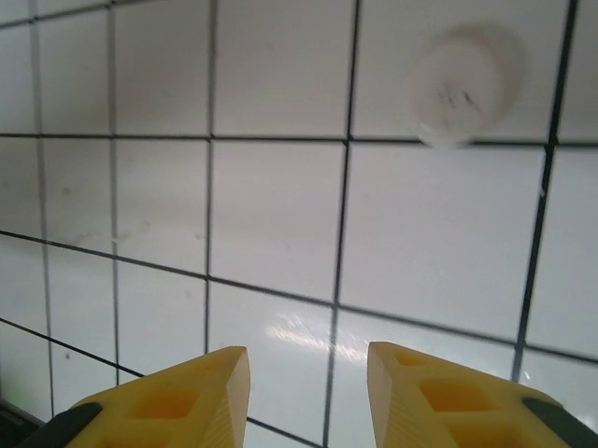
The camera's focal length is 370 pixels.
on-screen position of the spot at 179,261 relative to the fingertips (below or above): Above.
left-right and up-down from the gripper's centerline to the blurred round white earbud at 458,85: Right: 70 millimetres, up: 56 millimetres.
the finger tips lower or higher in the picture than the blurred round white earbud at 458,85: Lower.
